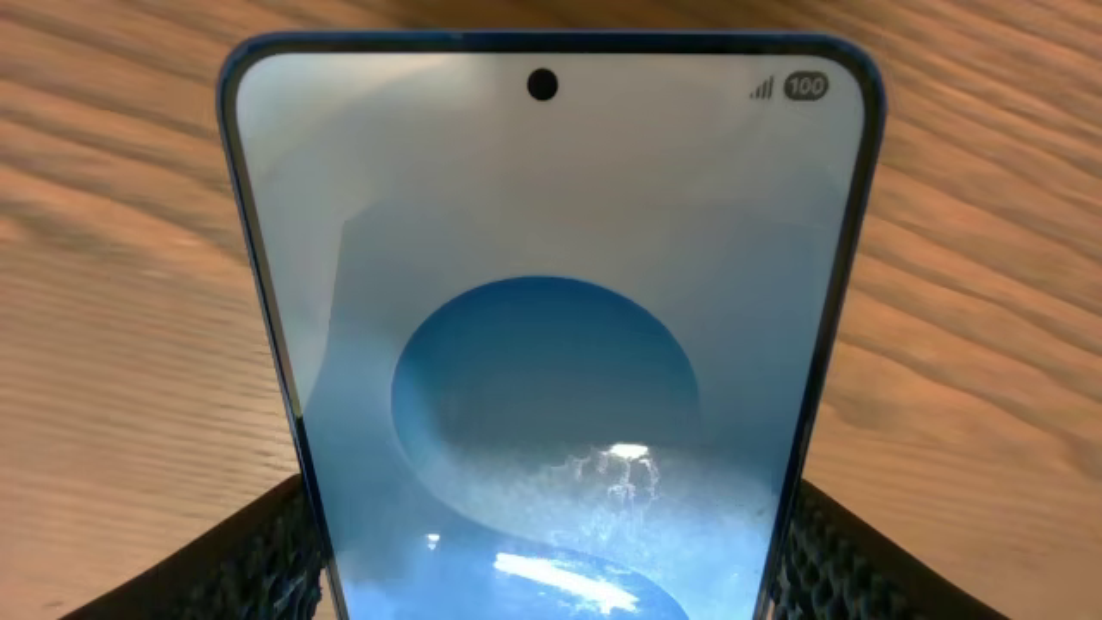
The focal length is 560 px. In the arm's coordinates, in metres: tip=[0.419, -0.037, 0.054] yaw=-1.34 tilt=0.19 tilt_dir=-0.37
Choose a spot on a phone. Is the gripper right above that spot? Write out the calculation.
Phone: pixel (553, 207)
Spot straight below the gripper: (549, 508)
Offset right in the image ≈ -0.001 m
Offset up in the image ≈ 0.053 m
Image right, in the arm's axes = (cos(yaw), sin(yaw)) = (cos(-1.34), sin(-1.34)) = (0.229, -0.973)
Image up, in the arm's axes = (-sin(yaw), cos(yaw)) = (0.973, 0.229)
Move = offset right * image right + offset up * image up = -0.001 * (0.229, -0.973) + 0.053 * (0.973, 0.229) = (0.051, 0.013) m
Goal = tip + move = (0.419, -0.037) + (0.051, 0.013) = (0.470, -0.024) m
Distance to move = sqrt(0.051^2 + 0.013^2) = 0.053 m
Lined up (within 0.02 m)? 0.053 >= 0.02, so no
